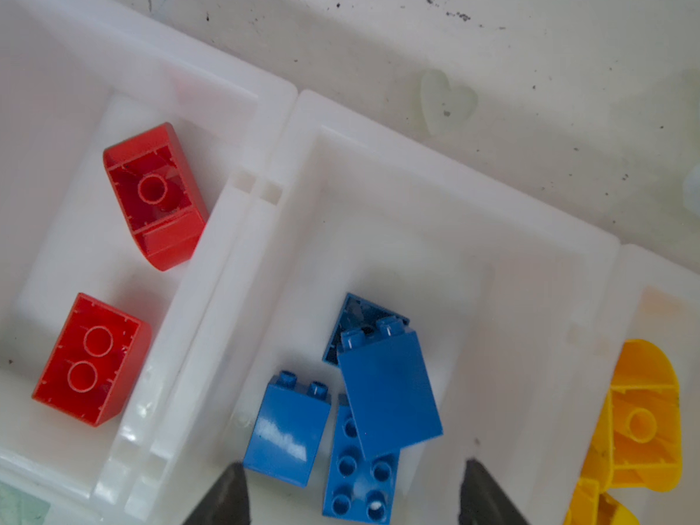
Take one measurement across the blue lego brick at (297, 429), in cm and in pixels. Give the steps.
True size ≈ 3.1 cm
Edge pixels: (257, 417), (321, 437)
Size in pixels = √((321 - 257)² + (437 - 417)²) = 67 px
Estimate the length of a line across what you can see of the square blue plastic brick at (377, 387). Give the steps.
True size ≈ 3.1 cm
Edge pixels: (347, 396), (427, 374)
Size in pixels = √((427 - 347)² + (396 - 374)²) = 83 px
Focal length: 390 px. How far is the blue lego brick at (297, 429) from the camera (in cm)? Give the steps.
Depth = focal length · true size / size in pixels = 390 · 3.1 / 67 = 18.0 cm
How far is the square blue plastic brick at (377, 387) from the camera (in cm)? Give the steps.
Depth = focal length · true size / size in pixels = 390 · 3.1 / 83 = 14.6 cm
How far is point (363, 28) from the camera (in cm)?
21.6
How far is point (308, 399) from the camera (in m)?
0.18
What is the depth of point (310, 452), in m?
0.18
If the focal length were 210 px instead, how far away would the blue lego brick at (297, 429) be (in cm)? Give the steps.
Depth = focal length · true size / size in pixels = 210 · 3.1 / 67 = 9.7 cm
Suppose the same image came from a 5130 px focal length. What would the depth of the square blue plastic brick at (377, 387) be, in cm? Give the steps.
Depth = focal length · true size / size in pixels = 5130 · 3.1 / 83 = 191.6 cm
